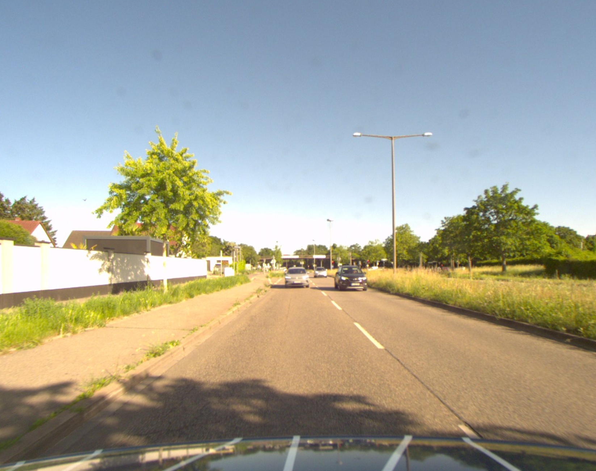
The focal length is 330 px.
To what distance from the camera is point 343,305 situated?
547 inches

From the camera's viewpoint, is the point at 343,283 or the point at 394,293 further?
the point at 343,283

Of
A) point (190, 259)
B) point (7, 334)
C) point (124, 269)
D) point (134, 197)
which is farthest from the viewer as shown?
point (190, 259)

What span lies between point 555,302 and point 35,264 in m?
15.5

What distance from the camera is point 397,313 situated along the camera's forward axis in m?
11.5

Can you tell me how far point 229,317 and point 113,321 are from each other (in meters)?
3.38

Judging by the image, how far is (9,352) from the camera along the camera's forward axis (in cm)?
542

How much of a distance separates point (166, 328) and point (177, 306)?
438 centimetres

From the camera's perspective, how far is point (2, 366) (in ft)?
16.3

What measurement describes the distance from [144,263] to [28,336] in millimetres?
13068

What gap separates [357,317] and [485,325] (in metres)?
3.67

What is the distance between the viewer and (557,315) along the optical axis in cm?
772

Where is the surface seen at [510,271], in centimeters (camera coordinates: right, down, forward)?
(2824, 481, 4377)

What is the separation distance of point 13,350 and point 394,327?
8181 mm

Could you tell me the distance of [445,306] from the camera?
39.4 feet

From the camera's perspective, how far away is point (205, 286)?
17396 mm

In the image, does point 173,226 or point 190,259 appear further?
point 190,259

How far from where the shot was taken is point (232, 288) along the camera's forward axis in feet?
76.0

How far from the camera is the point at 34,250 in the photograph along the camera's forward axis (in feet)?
35.6

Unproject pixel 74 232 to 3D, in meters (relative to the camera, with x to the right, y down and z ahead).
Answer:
(-50.64, -0.42, 74.87)

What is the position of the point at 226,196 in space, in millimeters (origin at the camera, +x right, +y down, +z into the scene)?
(-3143, -1629, 14608)

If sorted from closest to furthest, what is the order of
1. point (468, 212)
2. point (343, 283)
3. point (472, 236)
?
point (343, 283), point (472, 236), point (468, 212)

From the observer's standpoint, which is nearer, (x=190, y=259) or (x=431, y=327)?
(x=431, y=327)
